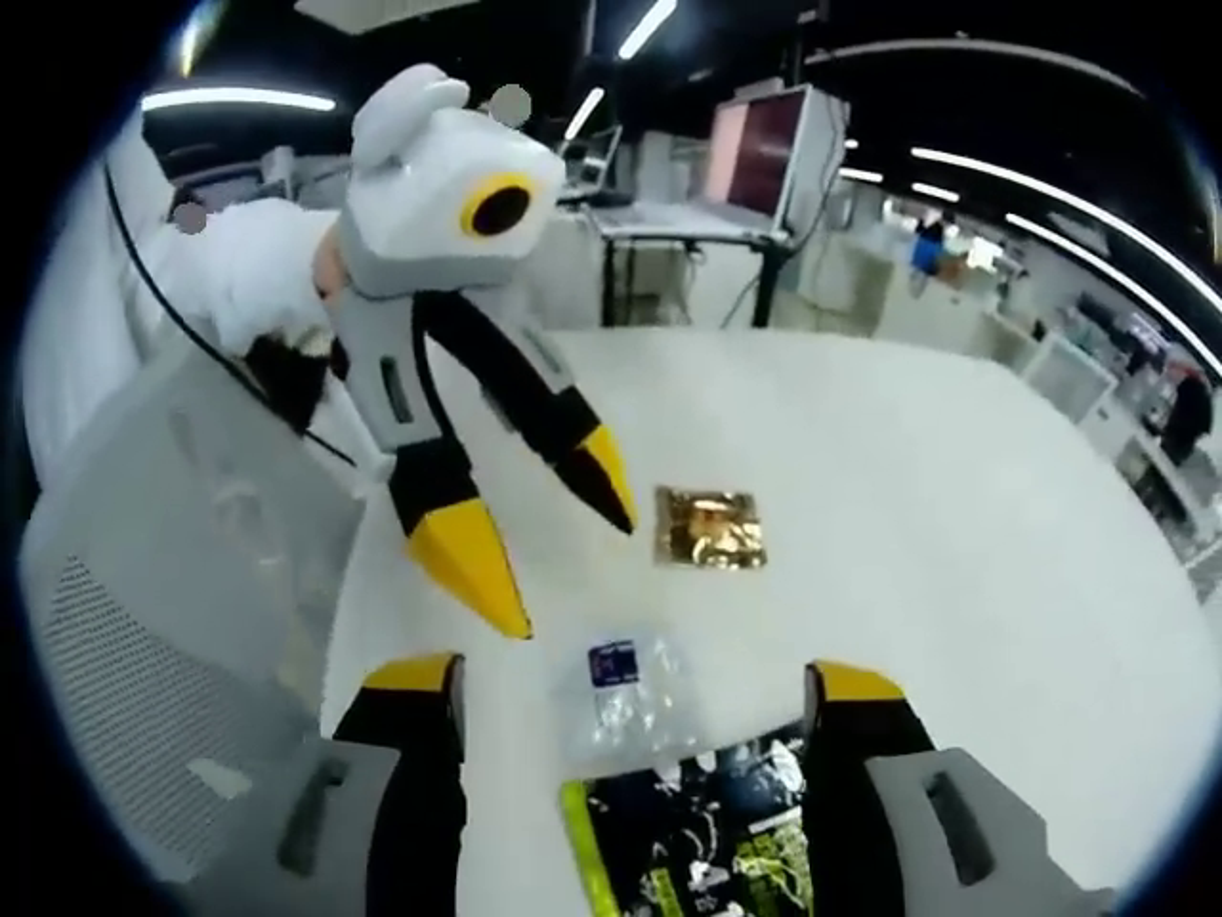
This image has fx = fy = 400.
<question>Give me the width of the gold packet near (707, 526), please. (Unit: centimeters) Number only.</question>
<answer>6.6</answer>
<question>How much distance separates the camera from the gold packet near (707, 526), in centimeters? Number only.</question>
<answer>24.1</answer>
